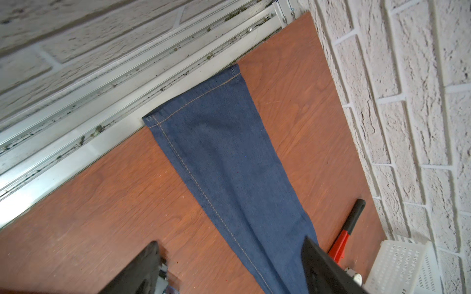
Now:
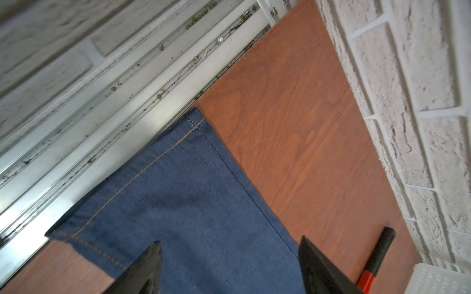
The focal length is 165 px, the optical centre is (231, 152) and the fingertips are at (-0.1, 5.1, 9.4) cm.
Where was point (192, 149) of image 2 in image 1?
[231, 91]
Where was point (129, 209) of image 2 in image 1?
[189, 121]
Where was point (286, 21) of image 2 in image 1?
[293, 26]
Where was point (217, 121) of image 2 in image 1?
[247, 79]
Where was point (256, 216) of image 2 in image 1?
[266, 154]
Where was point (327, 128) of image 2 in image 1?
[317, 106]
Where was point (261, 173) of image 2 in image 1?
[271, 124]
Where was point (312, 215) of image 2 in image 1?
[304, 169]
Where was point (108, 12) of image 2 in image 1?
out of view
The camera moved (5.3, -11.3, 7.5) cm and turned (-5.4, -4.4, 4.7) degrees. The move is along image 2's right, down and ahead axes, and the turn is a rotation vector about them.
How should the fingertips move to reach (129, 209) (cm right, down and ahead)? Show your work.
Match in image 1: (189, 121)
Lens distortion: small
Without the rotation = (189, 121) rotated by (5.4, 4.4, -4.7) degrees = (198, 108)
Disparity in y = 108 - 209 = -101 px
Pixels from centre = 108 - 152 = -44 px
Depth = (focal length * move down - pixels from centre * move ahead) / disparity = (165 * (-11.3) - (-44) * 7.5) / (-101) = (-1864.5 - (-330)) / (-101) = -1534.5 / (-101) = 15.2 cm
Right of the camera ≈ -9.4 cm
Down from the camera ≈ 4.8 cm
From the fingertips = (right, down, depth) - fingertips = (-9.4, 4.8, 15.2) - (-0.1, 5.1, 9.4) = (-9.3, -0.3, 5.8) cm
If I closed now, would that point be between the fingertips? no
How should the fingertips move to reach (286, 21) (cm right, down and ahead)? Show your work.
Match in image 1: (293, 26)
Lens distortion: small, but non-square pixels can throw off triangulation
Estimated depth ≈ 22.0 cm
Right of the camera ≈ 7.4 cm
Down from the camera ≈ -16.4 cm
From the fingertips = (right, down, depth) - fingertips = (7.4, -16.4, 22.0) - (-0.1, 5.1, 9.4) = (7.5, -21.5, 12.6) cm
If I closed now, would that point be between the fingertips? no
